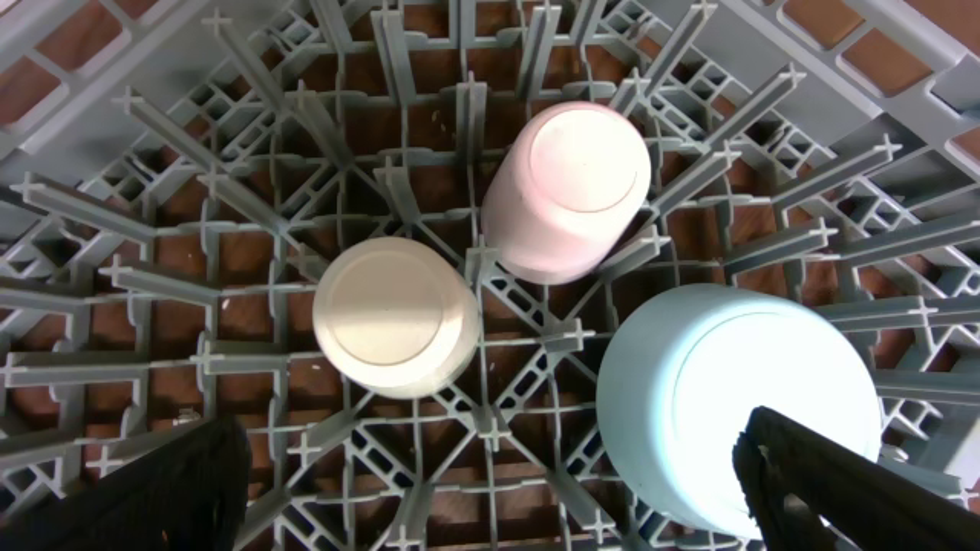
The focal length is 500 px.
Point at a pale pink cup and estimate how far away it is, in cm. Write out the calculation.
Pixel: (570, 185)
Edges: (505, 157), (623, 228)
Apparent span = sqrt((623 - 505)**2 + (228 - 157)**2) = 138 px
Real span ~ 5.7 cm
Distance from the camera = focal length * real span / apparent span = 500 * 5.7 / 138 = 20.7 cm
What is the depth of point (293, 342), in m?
0.29
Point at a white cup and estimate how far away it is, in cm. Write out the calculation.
Pixel: (395, 316)
Edges: (362, 385), (430, 249)
Apparent span = sqrt((430 - 362)**2 + (385 - 249)**2) = 152 px
Real span ~ 5.8 cm
Distance from the camera = focal length * real span / apparent span = 500 * 5.8 / 152 = 19.1 cm
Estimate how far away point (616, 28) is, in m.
0.32
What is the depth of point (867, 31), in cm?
24.3
